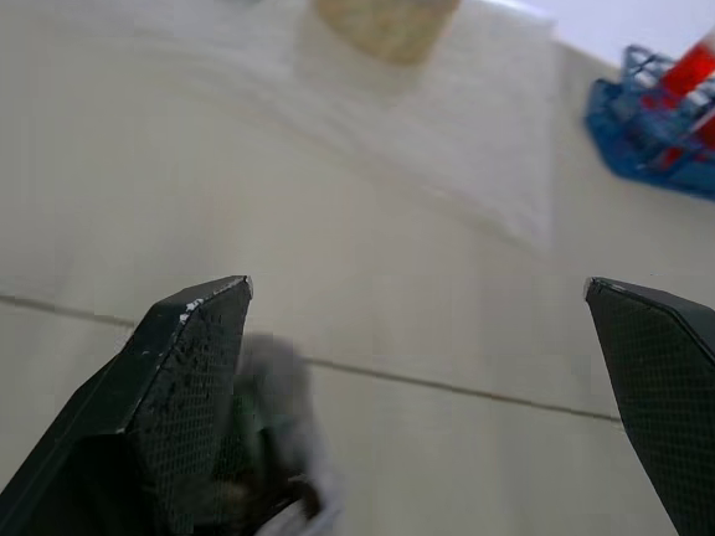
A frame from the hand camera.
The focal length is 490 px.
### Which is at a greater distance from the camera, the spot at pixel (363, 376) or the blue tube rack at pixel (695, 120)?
blue tube rack at pixel (695, 120)

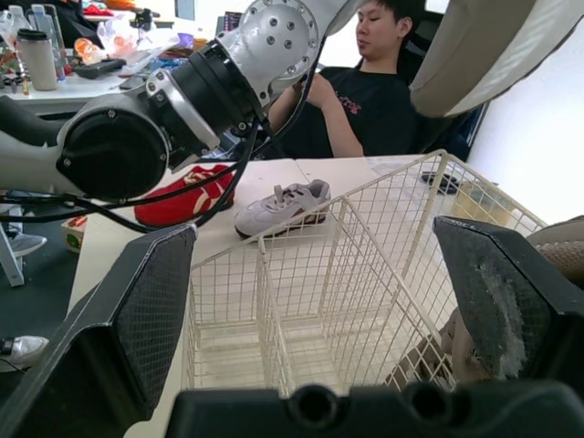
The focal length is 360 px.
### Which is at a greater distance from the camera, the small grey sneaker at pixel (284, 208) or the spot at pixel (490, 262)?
small grey sneaker at pixel (284, 208)

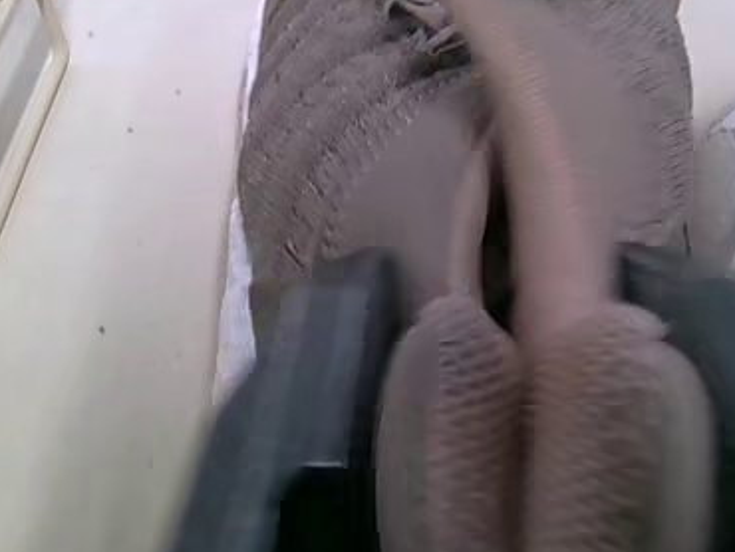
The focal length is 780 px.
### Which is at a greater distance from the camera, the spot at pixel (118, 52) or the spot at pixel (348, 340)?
spot at pixel (118, 52)

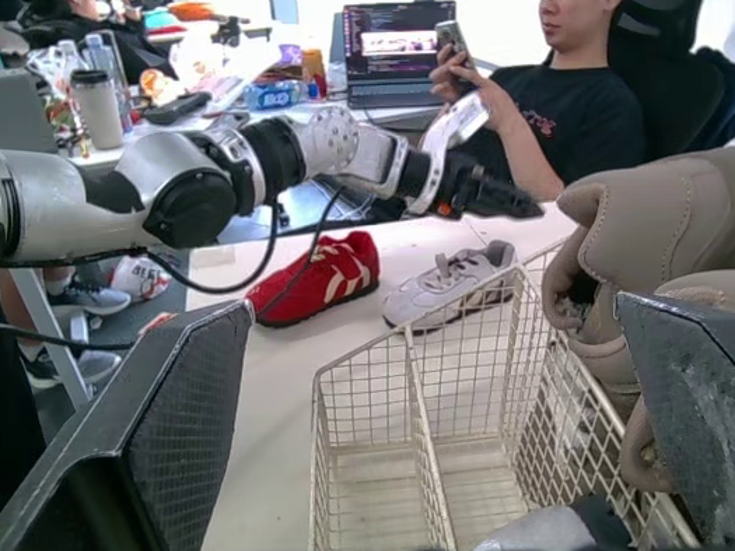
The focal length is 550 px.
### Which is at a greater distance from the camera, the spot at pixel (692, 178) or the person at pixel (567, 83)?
person at pixel (567, 83)

